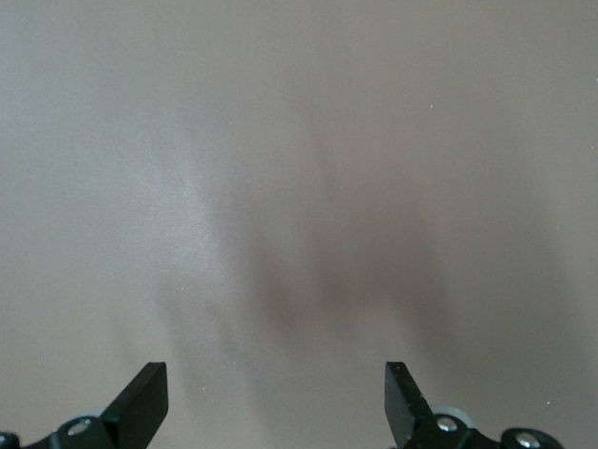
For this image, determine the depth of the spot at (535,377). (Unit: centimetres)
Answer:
The spot at (535,377) sits about 24.0 centimetres away.
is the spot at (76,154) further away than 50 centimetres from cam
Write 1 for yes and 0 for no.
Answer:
0
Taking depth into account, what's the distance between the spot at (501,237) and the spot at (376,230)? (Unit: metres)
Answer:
roughly 0.085 metres
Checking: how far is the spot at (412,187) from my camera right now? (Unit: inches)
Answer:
Its depth is about 9.4 inches.
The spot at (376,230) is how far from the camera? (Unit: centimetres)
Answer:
23.5 centimetres.
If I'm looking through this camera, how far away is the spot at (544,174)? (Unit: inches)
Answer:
9.8 inches, roughly.
